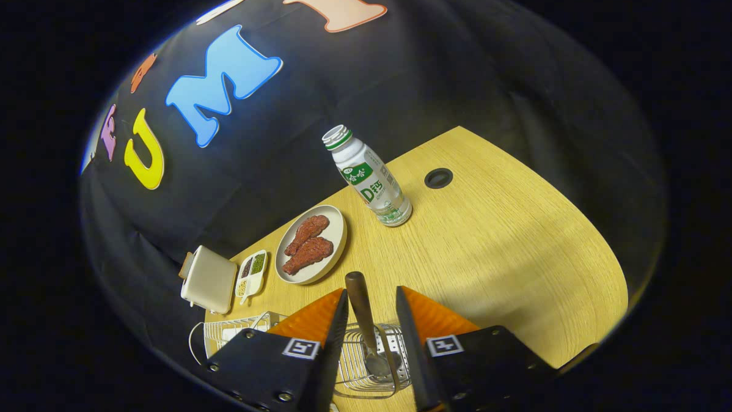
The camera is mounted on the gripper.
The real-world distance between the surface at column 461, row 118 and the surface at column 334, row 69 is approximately 34.6 cm.
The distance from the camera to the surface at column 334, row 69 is 34.6 cm.
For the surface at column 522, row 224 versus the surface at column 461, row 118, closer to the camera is the surface at column 522, row 224.
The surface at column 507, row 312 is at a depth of 14.0 cm.
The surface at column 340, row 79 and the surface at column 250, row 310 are 66.7 cm apart.
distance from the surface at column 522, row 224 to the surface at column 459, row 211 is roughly 9.9 cm
